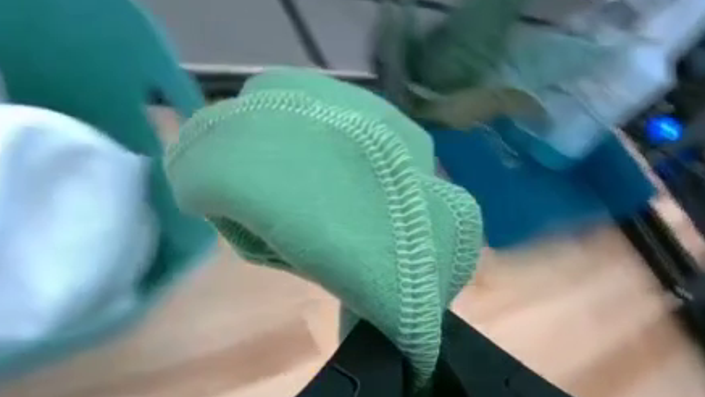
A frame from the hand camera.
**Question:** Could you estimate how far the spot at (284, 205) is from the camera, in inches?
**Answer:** 3.7

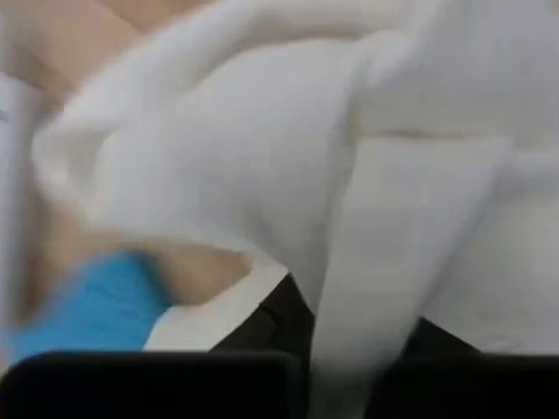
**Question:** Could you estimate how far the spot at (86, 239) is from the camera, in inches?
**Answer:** 8.7

